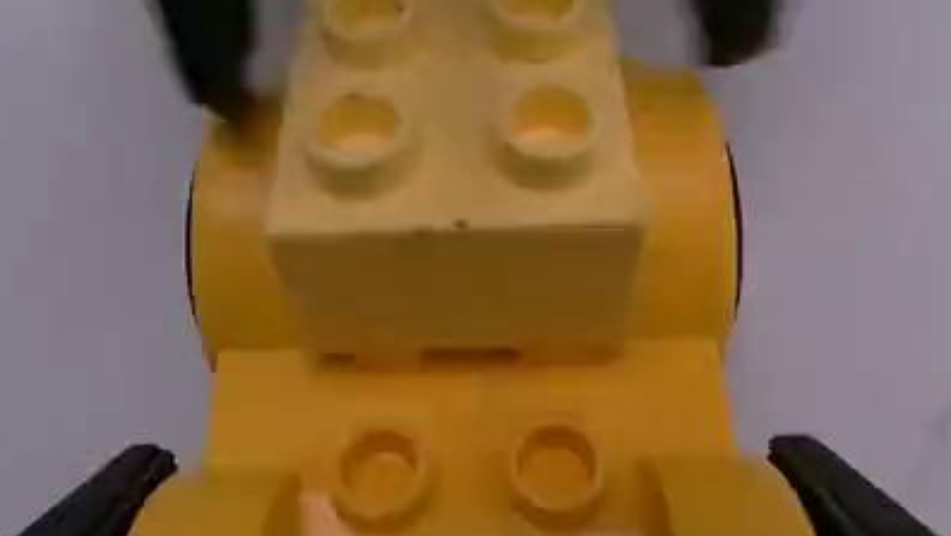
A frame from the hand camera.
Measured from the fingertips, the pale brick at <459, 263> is 2.9 centimetres away.
